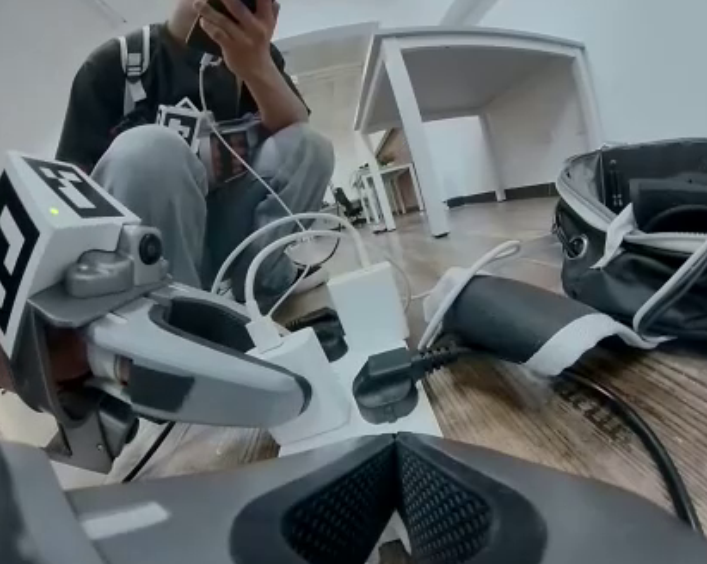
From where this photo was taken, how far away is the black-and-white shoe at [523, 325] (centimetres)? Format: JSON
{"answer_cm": 9.1}
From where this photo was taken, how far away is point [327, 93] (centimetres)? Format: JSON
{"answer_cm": 465.2}
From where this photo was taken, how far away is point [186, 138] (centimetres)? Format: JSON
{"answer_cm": 37.1}
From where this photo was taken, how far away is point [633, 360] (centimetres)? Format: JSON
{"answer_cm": 11.0}
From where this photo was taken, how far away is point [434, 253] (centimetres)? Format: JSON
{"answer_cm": 66.5}
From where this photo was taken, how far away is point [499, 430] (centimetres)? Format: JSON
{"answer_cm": 12.1}
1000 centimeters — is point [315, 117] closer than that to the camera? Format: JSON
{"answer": true}
